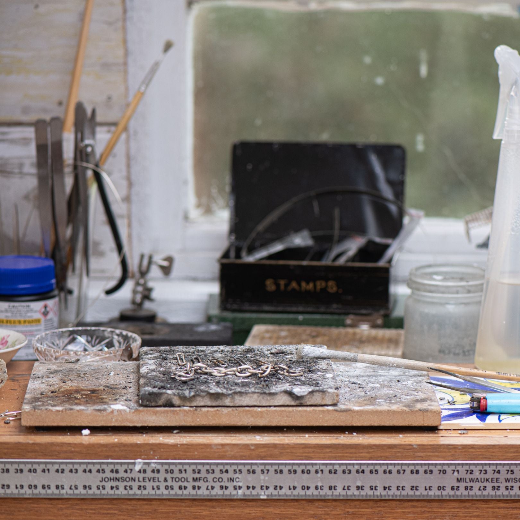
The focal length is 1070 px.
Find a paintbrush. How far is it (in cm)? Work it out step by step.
Pixel: (134, 103)
Opposite edges: (99, 164), (170, 39)
Size in the image = √((170 - 99)² + (164 - 39)²) = 144 px
Physical size ≈ 14.3 cm
Distance from the camera = focal length × physical size / size in the image = 1070 × 14.3 / 144 = 106.3 cm
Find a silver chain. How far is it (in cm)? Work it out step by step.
Pixel: (229, 370)
Opposite edges: (175, 370), (302, 372)
Size in the image = √((302 - 175)² + (372 - 370)²) = 127 px
Physical size ≈ 9.1 cm
Distance from the camera = focal length × physical size / size in the image = 1070 × 9.1 / 127 = 76.7 cm
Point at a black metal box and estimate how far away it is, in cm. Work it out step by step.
Pixel: (319, 209)
Opposite edges: (232, 309), (389, 145)
Size in the image = √((389 - 232)² + (309 - 145)²) = 227 px
Physical size ≈ 24.8 cm
Distance from the camera = focal length × physical size / size in the image = 1070 × 24.8 / 227 = 116.9 cm
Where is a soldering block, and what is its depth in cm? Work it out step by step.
Pixel: (234, 384)
Opposite edges: (139, 376), (336, 381)
Size in the image = √((336 - 139)² + (381 - 376)²) = 197 px
Physical size ≈ 13.7 cm
Distance from the camera = focal length × physical size / size in the image = 1070 × 13.7 / 197 = 74.4 cm
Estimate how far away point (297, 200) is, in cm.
113.5
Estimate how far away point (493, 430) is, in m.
0.741
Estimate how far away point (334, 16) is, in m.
1.209
